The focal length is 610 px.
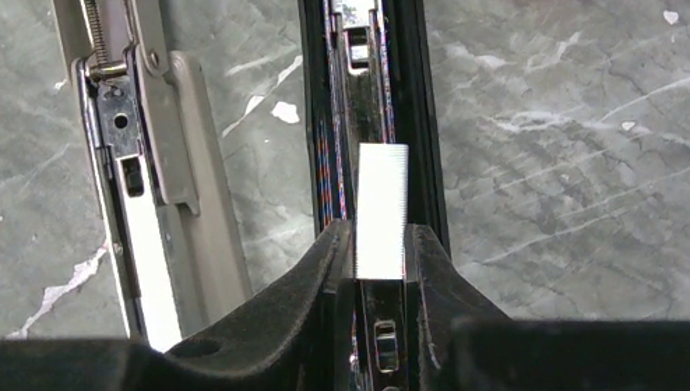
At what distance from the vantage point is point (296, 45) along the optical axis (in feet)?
0.626

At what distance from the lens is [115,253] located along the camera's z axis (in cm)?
17.2

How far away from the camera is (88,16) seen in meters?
0.177

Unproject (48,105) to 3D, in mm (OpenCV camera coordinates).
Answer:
(-96, -30, 205)

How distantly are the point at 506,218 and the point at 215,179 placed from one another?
0.090 meters

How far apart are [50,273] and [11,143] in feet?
0.145

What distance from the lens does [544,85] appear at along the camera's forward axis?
178 mm

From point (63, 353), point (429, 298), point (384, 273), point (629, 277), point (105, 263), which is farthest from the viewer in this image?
point (105, 263)

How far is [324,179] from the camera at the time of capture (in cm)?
18.0

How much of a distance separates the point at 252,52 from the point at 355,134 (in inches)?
2.09

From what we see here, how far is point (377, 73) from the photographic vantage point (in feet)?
0.525

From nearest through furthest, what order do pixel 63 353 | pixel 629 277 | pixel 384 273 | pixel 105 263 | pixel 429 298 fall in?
1. pixel 63 353
2. pixel 429 298
3. pixel 384 273
4. pixel 629 277
5. pixel 105 263

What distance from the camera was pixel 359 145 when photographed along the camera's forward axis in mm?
162

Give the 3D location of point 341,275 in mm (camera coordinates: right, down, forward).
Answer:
(0, 14, 112)

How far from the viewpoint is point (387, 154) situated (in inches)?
5.98

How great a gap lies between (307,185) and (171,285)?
1.95 inches

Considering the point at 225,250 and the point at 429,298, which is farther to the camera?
the point at 225,250

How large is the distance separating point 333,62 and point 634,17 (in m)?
0.093

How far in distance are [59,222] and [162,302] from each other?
5.8 cm

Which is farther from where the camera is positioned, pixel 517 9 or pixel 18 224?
pixel 18 224

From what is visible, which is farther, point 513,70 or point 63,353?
point 513,70

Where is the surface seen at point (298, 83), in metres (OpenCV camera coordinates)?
(-0.014, -0.036, 0.191)

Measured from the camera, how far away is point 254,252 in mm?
197
